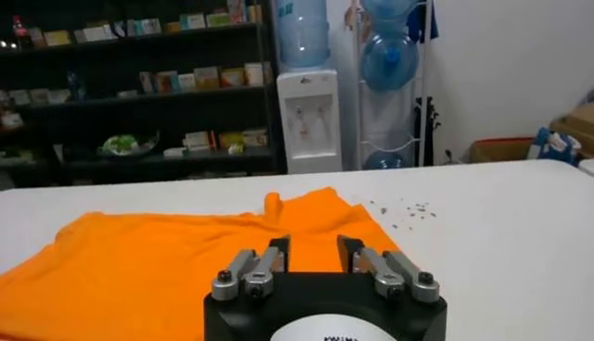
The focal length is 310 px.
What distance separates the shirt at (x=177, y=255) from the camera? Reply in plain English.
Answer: The distance between the lens and the shirt at (x=177, y=255) is 0.415 metres.
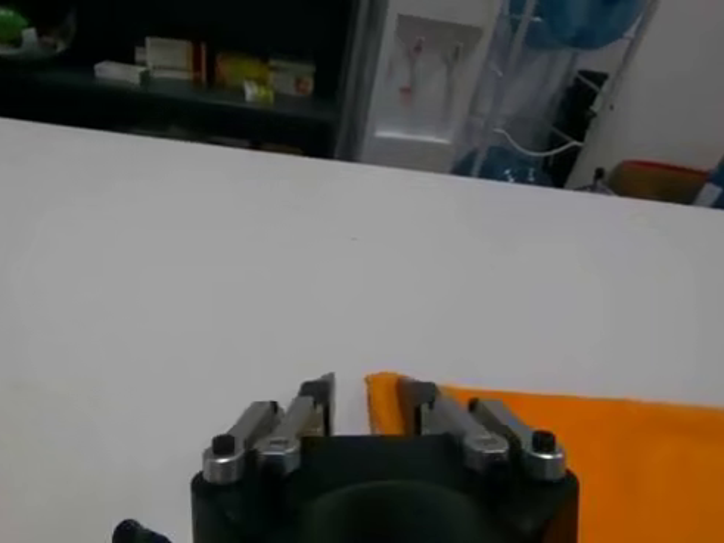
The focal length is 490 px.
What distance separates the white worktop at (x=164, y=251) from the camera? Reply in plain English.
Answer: The distance between the lens and the white worktop at (x=164, y=251) is 0.290 metres.
